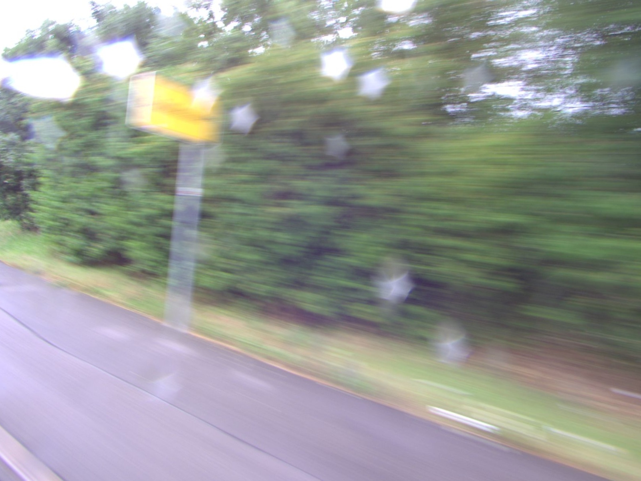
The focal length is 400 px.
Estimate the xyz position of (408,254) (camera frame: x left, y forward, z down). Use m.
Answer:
(-1.22, 5.44, 0.19)

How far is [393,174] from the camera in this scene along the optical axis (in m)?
5.17

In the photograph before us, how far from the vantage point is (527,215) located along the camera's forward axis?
424 cm

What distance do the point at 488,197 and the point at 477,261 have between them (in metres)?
0.71

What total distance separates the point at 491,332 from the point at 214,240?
389cm

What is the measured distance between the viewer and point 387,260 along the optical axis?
18.8 ft

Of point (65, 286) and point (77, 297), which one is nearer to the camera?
point (77, 297)

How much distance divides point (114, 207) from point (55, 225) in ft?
8.14

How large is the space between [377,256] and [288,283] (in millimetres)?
1340

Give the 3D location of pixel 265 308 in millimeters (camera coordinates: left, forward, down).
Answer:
(791, 5643, 933)

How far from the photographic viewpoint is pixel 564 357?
443cm

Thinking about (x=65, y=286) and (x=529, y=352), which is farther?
(x=65, y=286)

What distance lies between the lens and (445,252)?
4967mm

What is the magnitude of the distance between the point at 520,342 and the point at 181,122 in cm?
484

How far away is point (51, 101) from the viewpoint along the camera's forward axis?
814 cm

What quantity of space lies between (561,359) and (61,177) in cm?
961

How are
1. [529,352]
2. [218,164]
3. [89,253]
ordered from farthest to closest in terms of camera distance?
1. [89,253]
2. [218,164]
3. [529,352]

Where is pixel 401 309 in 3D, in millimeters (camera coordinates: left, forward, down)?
(-1113, 5392, 914)

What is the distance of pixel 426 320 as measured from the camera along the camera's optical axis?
17.0 feet

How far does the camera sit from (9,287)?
658 cm

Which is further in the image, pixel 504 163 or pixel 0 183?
pixel 0 183

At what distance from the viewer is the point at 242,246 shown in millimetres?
5410

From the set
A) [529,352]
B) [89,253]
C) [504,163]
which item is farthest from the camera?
[89,253]
